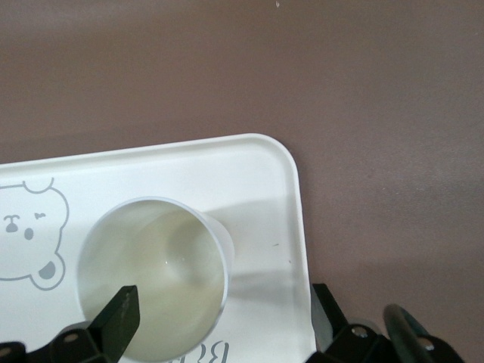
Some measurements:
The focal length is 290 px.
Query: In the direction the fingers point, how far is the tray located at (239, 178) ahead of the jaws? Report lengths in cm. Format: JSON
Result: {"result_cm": 5.8}
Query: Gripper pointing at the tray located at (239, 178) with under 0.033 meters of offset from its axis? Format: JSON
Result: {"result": false}
